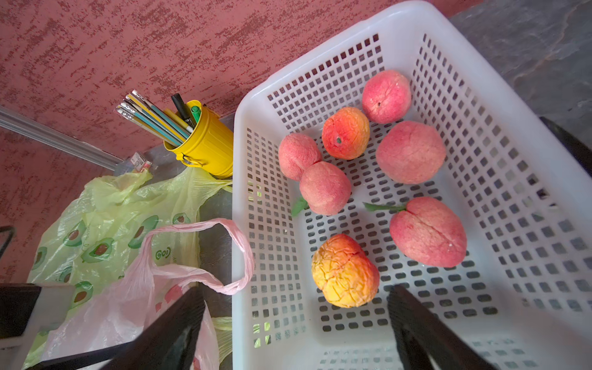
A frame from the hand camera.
> In camera terms, does the TCP go up or down to point at the reddish peach seen at [387, 91]?
a: down
b: up
b
> In which lateral direction, left or right, does the big peach seen at [325, 185] sit relative to the gripper?
a: right
b: left
a
> Compared with the jaws, is the reddish peach seen at [387, 91] on the left or the right?
a: left
b: right
b
> Left or right of the gripper: the white basket seen at [512, 299]?
a: left
b: right
b
> Camera distance of the big peach seen at [325, 185]?
a: 24.8 cm
b: 43.7 cm
a
> Q: lateral offset of the small peach seen at [299, 153] from the end effector's fingertips.
0.7 cm to the right
> Is the white basket seen at [512, 299] higher or lower than the gripper's aim point in the wrist camera, and by what distance?
a: 7.9 cm down
b: 7.9 cm up
a
